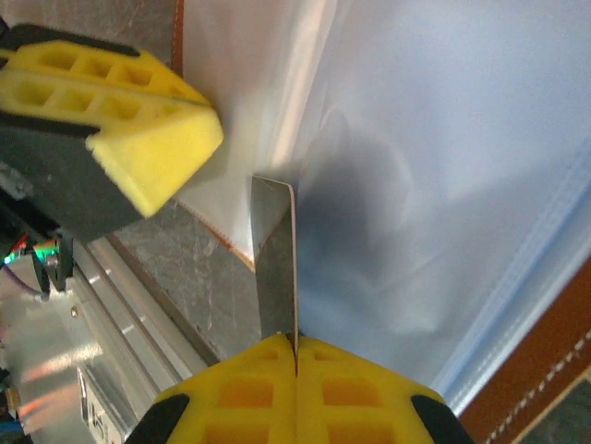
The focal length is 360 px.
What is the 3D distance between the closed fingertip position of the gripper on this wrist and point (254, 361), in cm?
2.1

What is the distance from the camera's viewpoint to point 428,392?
0.210 ft

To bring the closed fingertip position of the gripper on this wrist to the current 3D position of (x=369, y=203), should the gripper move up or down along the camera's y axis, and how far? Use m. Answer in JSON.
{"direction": "up", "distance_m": 0.039}

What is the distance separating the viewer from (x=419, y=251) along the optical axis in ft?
0.279

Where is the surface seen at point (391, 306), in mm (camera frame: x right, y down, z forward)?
(24, 23, 93)

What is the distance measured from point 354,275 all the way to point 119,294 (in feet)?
0.608

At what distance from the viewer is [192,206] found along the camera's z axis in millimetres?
155

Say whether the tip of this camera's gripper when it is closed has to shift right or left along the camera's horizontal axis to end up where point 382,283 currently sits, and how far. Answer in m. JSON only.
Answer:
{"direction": "right", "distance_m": 0.021}

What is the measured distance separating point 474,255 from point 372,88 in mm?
45

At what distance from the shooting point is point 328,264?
0.108m

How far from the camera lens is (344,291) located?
0.343 ft

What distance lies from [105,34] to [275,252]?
0.180m

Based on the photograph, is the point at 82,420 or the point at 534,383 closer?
the point at 534,383

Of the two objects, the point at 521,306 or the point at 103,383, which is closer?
the point at 521,306

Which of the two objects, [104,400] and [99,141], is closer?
[99,141]

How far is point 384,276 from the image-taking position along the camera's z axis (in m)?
0.093

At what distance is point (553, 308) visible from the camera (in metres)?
0.071

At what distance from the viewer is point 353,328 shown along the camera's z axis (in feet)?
0.347

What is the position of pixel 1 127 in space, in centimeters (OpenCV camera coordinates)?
(-7.7, -2.4, 9.2)

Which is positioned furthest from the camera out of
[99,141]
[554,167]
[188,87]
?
[188,87]

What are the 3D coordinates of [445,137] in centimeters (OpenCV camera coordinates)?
(3.1, -1.7, 7.7)

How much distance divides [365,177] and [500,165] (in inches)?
1.23

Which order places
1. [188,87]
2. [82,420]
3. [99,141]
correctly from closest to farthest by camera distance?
[99,141] → [188,87] → [82,420]

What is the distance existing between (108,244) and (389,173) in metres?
0.211

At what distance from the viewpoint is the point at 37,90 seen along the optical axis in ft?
0.346

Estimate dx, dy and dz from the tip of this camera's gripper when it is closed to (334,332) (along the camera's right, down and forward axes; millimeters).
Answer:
(11, 0, 17)
